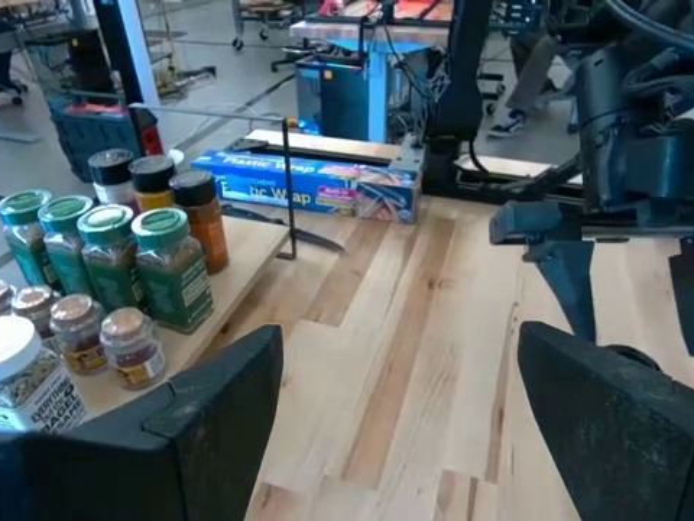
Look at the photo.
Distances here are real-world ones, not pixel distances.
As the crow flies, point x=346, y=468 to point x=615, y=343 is 31 centimeters.
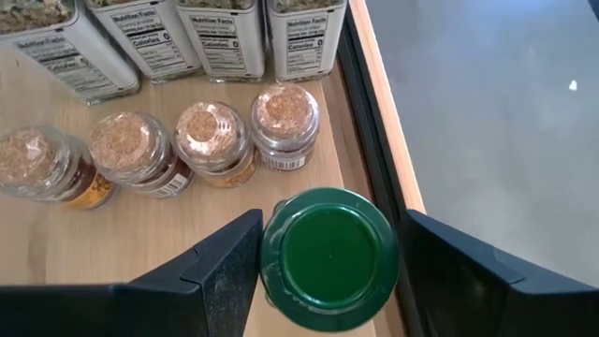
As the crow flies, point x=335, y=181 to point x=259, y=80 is 9 centimeters.
